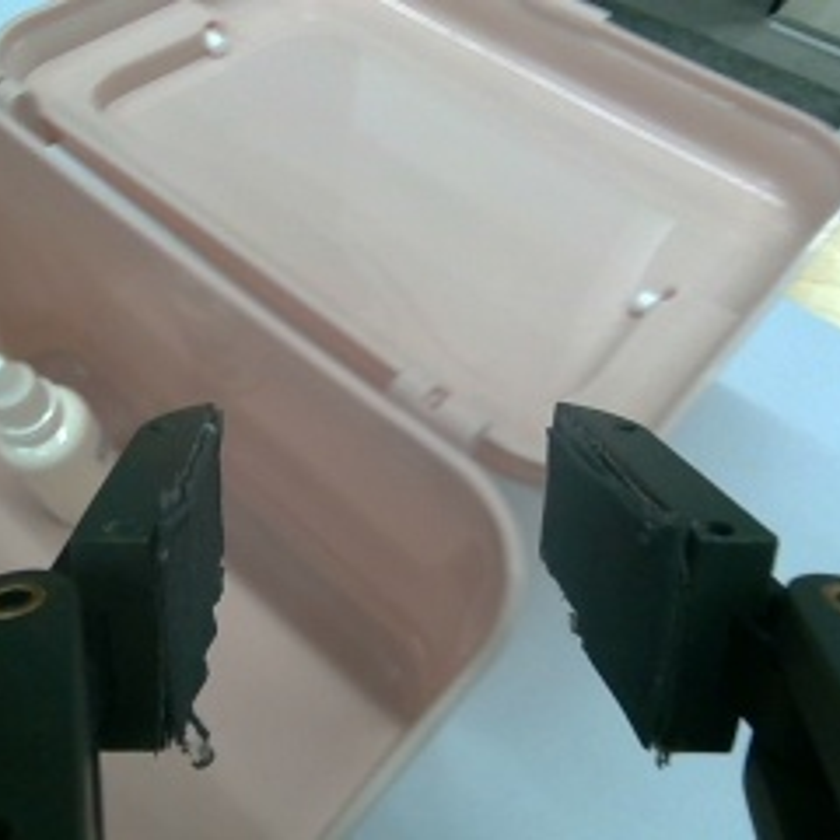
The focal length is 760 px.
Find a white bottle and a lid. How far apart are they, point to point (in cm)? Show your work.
White bottle: at (47, 428), depth ≈ 22.6 cm
Lid: at (519, 208), depth ≈ 22.4 cm
Gap in the image plane ≈ 15.4 cm
Depth gap = 22.6 - 22.4 = 0.2 cm
Total distance = √(gap in the image plane² + depth gap²) = √(15.4² + 0.2²) = 15.4 cm
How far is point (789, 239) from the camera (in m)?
0.212
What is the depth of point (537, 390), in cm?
19.0
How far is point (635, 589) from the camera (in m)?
0.077
